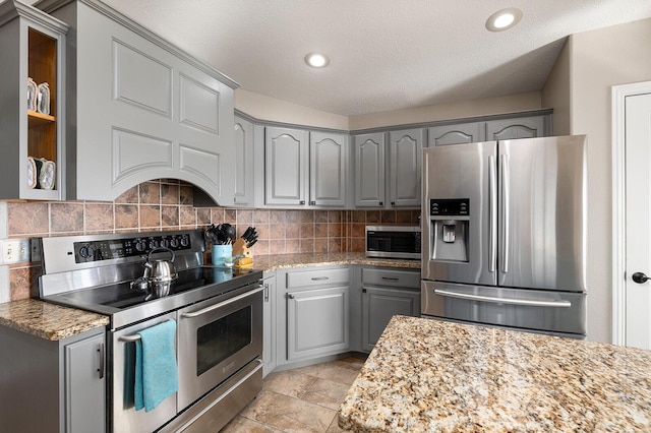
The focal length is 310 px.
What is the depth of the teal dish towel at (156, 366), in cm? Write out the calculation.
Endpoints: (156, 324), (156, 408)
Physical span ≈ 36.4 cm
Span in pixels = 408 − 324 = 84 px
Depth = focal length × physical span / span in pixels = 310 × 36.4 / 84 = 134.3 cm
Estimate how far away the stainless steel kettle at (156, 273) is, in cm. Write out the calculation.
Endpoints: (173, 250), (145, 299)
Physical span ≈ 32.1 cm
Span in pixels = √((173 − 145)² + (299 − 250)²) = 56 px
Depth = focal length × physical span / span in pixels = 310 × 32.1 / 56 = 177.7 cm
